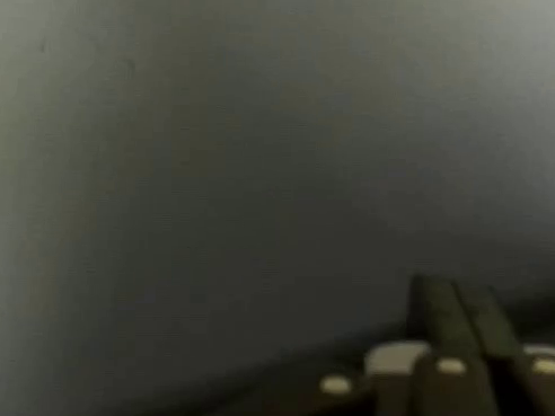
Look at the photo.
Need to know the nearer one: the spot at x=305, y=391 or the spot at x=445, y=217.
The spot at x=305, y=391.
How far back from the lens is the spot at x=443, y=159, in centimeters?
About 21.4 centimetres.
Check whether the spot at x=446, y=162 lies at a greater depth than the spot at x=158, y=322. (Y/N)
Y.
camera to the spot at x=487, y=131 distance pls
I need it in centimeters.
About 22.1 centimetres.
